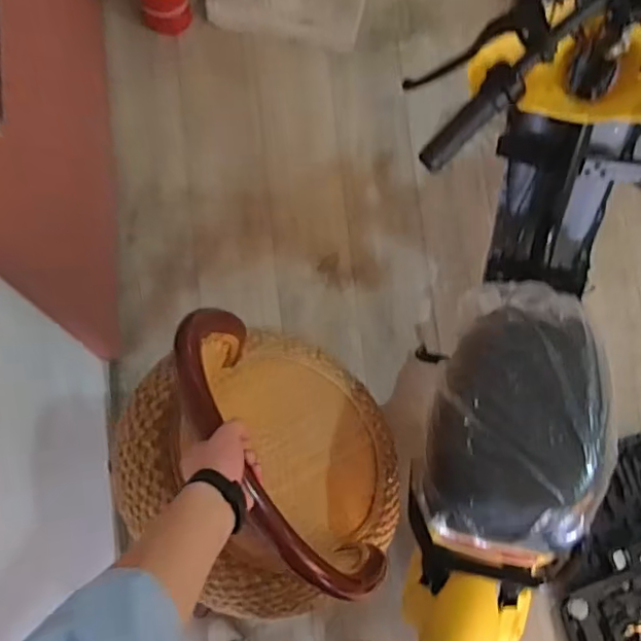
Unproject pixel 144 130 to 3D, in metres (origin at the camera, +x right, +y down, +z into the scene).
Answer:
(-0.421, -0.445, 1.689)

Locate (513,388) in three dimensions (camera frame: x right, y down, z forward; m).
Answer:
(0.268, 0.095, 0.816)

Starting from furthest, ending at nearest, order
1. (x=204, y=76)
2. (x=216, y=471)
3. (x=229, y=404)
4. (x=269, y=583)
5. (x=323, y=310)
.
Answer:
(x=204, y=76) > (x=323, y=310) > (x=229, y=404) > (x=269, y=583) > (x=216, y=471)

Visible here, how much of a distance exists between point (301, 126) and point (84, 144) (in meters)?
0.527

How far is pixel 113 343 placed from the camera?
1519 mm

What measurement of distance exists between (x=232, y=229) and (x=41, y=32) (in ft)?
1.718

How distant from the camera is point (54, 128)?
4.822 ft

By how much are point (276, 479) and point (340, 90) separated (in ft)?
3.810

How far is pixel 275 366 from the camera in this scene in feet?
3.462

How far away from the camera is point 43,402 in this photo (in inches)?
41.23

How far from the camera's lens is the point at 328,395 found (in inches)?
42.44

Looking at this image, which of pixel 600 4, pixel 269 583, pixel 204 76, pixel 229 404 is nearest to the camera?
pixel 600 4

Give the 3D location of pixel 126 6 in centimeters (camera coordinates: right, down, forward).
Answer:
(-46.7, -75.1, 177.0)

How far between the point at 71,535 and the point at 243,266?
77.4cm

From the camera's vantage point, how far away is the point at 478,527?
796mm

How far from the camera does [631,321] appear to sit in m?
1.666

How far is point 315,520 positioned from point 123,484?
30.3 centimetres

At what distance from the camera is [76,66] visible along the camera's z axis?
1.573m

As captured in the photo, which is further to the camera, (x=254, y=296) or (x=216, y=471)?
(x=254, y=296)

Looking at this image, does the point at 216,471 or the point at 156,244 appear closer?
the point at 216,471

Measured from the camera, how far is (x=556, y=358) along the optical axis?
2.724ft

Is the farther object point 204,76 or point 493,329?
point 204,76

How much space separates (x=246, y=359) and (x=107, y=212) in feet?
2.357
